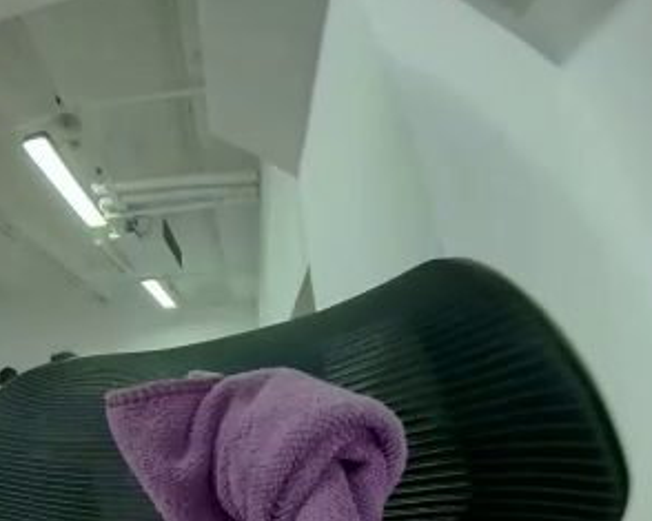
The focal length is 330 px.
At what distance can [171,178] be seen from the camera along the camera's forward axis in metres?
2.666

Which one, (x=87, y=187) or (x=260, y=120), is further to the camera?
(x=87, y=187)

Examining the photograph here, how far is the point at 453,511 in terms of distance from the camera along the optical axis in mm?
92

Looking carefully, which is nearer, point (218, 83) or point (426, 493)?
point (426, 493)

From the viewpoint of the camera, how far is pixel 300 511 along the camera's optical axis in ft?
0.219

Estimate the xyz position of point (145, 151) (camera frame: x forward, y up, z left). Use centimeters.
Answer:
(272.6, 98.4, 149.0)

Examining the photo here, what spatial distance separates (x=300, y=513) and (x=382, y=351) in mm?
83

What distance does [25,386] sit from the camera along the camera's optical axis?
18.4cm

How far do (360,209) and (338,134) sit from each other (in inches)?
4.72

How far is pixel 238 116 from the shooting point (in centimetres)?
66.7

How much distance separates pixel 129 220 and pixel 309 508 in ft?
11.338

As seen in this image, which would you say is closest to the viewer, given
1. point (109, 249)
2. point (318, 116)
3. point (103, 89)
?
point (318, 116)

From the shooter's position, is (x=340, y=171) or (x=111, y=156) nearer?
(x=340, y=171)

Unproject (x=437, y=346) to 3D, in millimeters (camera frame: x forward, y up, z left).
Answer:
(123, -32, -44)

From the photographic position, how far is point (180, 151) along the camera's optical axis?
282.2cm

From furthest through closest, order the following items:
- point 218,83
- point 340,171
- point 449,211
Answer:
point 218,83, point 340,171, point 449,211

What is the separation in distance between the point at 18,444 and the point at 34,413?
2.5 centimetres

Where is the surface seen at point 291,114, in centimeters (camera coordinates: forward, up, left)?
(59.4, 25.6, 5.8)

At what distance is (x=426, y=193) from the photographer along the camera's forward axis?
20.6cm

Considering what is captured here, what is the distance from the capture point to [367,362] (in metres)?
0.141

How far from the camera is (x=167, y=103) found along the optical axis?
2.351 meters

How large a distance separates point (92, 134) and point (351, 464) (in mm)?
3147

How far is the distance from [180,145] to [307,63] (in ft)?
8.632
